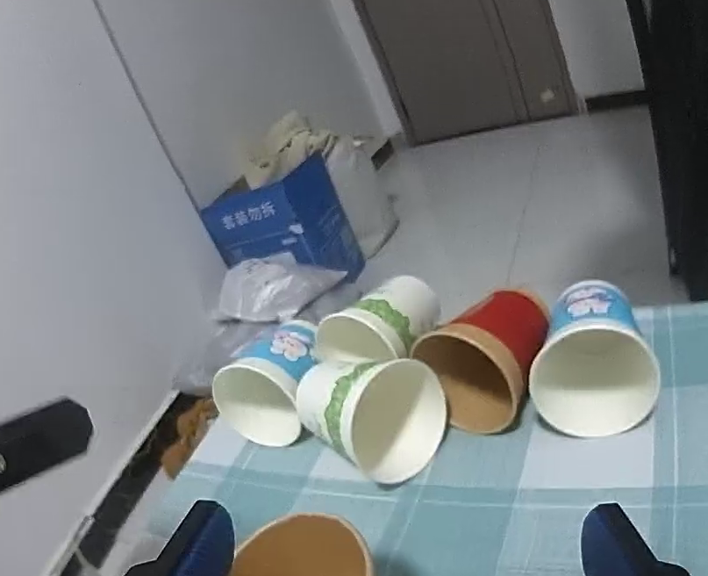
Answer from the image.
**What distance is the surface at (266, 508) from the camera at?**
about 12.5 in

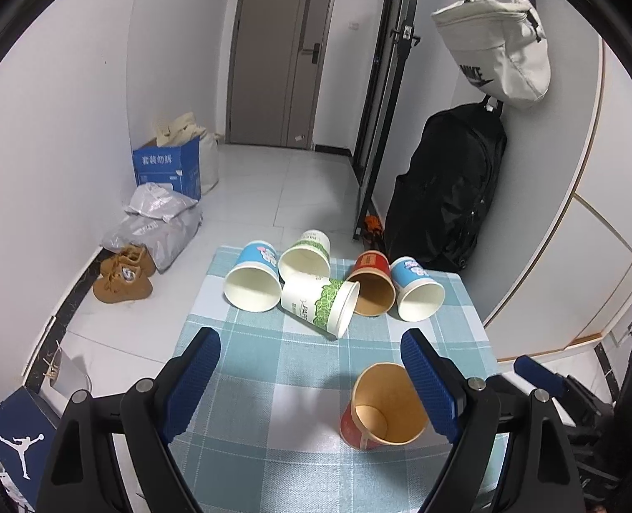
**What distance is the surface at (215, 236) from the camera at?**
about 42.5 in

